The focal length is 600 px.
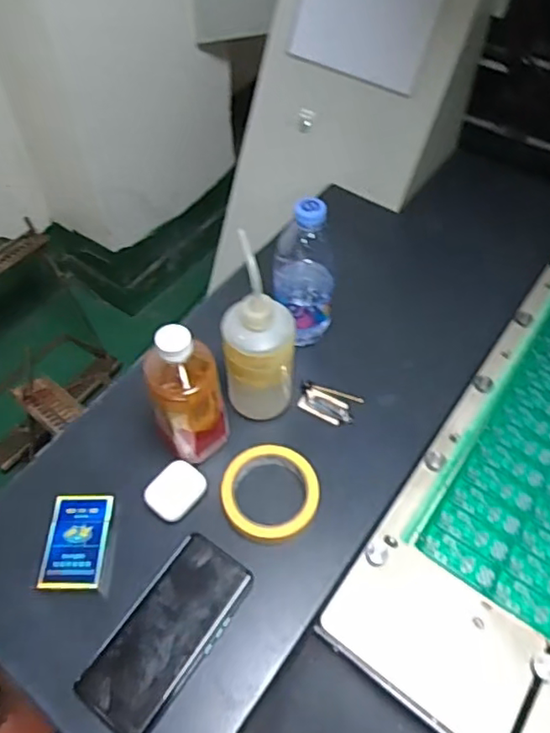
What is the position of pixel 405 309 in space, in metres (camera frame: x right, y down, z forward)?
(0.174, -0.077, 0.799)

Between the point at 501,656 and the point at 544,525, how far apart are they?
0.135 metres

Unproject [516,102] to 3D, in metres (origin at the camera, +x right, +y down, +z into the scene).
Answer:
(0.400, -0.437, 0.975)

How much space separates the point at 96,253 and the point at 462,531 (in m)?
1.343

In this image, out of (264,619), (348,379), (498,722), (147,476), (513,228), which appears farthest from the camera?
(513,228)

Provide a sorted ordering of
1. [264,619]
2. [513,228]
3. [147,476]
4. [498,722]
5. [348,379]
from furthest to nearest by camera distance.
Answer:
[513,228], [348,379], [147,476], [264,619], [498,722]

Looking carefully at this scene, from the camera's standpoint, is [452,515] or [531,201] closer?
[452,515]

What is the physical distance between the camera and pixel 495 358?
0.729 meters

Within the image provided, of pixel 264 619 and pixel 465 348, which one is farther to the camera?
pixel 465 348

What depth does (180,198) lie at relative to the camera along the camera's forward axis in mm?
1725

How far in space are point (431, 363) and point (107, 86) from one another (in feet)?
3.647

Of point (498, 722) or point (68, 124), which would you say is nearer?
point (498, 722)

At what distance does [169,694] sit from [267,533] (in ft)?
0.527

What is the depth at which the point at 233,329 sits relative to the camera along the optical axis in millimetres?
584

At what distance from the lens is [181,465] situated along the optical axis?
63.6 cm

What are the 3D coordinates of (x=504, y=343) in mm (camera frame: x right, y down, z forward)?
(280, -29, 738)

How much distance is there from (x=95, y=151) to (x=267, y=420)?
3.466ft

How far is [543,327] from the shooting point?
75.1 centimetres

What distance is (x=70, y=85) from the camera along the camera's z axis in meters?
1.313

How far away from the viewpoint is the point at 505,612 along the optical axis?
0.560 metres

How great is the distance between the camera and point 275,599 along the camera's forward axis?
0.589 meters

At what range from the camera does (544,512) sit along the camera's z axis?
617 millimetres

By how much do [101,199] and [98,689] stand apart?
4.088 ft
